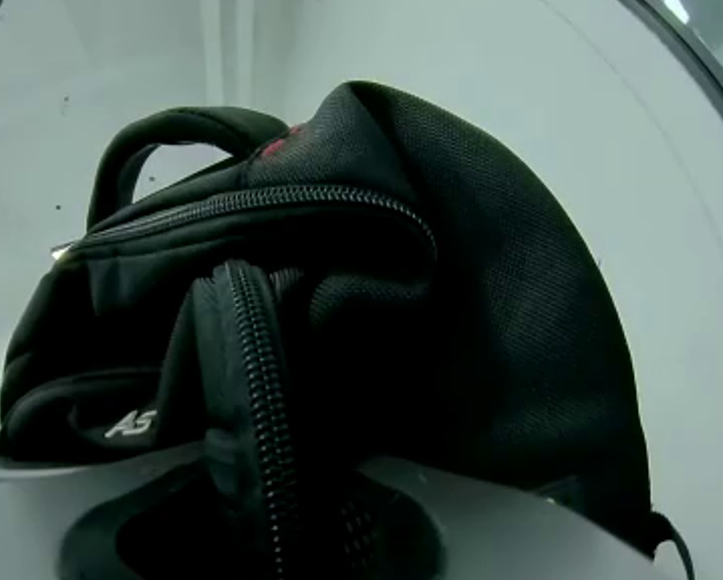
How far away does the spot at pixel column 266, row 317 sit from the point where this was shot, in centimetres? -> 8.3 centimetres
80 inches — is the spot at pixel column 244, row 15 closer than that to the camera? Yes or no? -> Yes
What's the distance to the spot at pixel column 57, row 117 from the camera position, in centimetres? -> 131.0 centimetres
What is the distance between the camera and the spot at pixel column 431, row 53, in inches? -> 31.7 inches
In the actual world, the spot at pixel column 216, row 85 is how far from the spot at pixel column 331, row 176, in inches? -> 76.0 inches
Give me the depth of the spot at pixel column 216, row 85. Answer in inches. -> 56.5 inches
